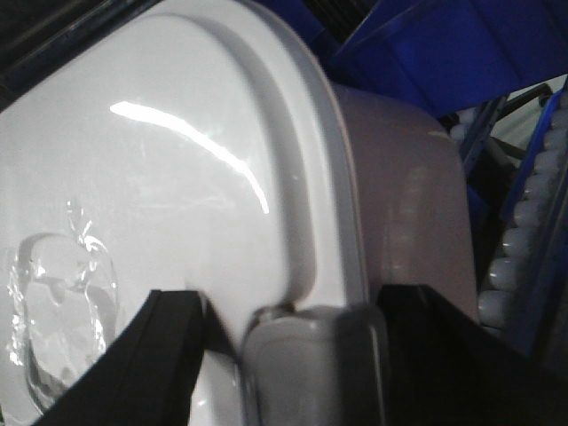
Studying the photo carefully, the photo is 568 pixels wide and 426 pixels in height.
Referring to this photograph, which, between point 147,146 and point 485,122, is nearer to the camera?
point 147,146

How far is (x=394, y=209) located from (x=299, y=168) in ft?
0.131

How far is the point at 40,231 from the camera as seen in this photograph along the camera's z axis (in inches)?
6.37

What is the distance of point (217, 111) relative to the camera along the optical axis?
104 millimetres

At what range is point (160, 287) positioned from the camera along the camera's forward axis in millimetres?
123

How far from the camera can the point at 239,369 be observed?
4.17 inches

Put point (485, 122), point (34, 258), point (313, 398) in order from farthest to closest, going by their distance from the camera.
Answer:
point (485, 122)
point (34, 258)
point (313, 398)

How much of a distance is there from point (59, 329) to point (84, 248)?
0.034 m

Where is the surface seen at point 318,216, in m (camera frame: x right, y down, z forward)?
(0.008, 0.004, 0.103)

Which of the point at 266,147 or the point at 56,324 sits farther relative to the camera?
the point at 56,324

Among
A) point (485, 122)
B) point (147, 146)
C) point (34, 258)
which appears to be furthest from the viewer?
point (485, 122)

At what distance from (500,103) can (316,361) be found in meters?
0.603

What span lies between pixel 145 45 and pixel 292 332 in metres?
0.086

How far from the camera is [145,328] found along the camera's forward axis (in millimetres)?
95

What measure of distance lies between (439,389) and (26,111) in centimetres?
16.8

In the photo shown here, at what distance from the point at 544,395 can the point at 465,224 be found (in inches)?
4.93

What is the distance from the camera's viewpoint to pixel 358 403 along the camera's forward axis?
0.288ft

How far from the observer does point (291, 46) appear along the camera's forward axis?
107mm

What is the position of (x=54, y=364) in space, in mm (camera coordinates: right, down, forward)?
(-83, 60, 161)

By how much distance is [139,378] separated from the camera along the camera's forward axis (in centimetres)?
7.9

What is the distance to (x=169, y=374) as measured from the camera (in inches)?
3.12

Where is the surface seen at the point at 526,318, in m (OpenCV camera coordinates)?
(0.190, 0.094, 0.348)

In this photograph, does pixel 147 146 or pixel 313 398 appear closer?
pixel 313 398
